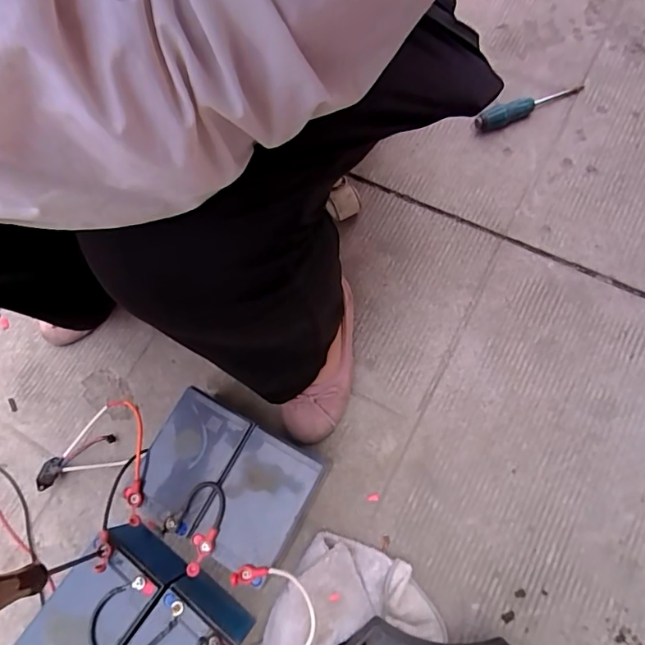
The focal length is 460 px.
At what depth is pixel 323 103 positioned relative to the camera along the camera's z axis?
0.184 meters

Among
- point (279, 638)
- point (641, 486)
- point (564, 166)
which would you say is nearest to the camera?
point (279, 638)

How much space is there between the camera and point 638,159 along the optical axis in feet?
2.248

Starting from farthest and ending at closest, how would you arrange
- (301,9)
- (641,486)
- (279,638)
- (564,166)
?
1. (564,166)
2. (641,486)
3. (279,638)
4. (301,9)

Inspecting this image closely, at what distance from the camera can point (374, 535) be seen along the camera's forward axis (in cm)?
59.2

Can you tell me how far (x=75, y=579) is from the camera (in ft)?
1.680

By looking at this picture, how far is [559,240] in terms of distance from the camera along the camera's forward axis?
0.665m

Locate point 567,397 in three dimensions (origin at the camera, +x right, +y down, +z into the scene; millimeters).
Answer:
(329, 101, 618)

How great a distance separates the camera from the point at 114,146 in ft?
0.510

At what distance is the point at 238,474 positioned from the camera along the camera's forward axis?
21.09 inches

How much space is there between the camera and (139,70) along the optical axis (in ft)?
0.497

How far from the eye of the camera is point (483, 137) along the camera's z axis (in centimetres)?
72.2

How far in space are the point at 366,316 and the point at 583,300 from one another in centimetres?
30.3

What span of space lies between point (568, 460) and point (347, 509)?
11.52 inches

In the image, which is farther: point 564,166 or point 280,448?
point 564,166

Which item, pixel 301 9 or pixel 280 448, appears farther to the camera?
pixel 280 448

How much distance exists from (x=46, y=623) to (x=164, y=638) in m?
0.133

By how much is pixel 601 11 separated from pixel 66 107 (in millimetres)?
941

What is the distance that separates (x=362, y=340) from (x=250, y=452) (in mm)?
224

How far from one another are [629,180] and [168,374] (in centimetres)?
73.7

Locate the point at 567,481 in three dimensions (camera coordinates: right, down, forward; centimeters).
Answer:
(31.3, 20.3, 58.8)

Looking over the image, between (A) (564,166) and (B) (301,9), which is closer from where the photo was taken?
(B) (301,9)

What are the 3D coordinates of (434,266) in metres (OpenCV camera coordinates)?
(0.165, -0.083, 0.680)
